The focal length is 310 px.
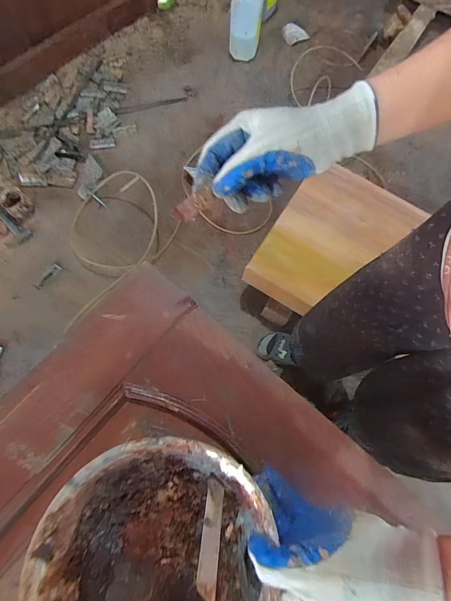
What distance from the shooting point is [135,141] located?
54.85 inches

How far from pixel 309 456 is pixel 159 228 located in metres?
1.115

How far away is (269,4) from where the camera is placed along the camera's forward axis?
167.5cm

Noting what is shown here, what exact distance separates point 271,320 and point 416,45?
63.98 inches

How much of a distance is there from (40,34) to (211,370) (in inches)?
69.98

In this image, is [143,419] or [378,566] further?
[143,419]

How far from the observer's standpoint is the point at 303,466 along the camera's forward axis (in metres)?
0.360

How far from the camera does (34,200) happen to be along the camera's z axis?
1.258 meters

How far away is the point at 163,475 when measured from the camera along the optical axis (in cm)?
33.4

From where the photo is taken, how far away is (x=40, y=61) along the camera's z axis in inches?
56.63

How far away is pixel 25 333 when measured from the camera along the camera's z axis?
3.539 feet

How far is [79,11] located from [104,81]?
0.290 m

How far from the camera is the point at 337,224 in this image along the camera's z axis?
1.028 m

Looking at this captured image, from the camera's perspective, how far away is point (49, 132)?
52.81 inches

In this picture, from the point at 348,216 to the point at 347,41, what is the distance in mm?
1123

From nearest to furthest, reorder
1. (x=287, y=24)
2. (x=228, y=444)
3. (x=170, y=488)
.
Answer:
(x=170, y=488) < (x=228, y=444) < (x=287, y=24)

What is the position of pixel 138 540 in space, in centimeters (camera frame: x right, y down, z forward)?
(-8.9, 24.4, 32.1)

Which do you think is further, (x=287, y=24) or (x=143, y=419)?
(x=287, y=24)

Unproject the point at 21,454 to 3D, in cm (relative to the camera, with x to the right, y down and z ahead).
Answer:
(-22.3, 16.8, 34.3)

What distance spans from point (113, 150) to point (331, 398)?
1352 millimetres

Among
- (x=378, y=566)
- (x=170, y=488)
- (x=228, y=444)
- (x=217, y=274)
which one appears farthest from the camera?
(x=217, y=274)

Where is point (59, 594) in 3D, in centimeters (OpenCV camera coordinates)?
(-14.8, 26.3, 28.1)

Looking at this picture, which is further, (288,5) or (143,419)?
(288,5)
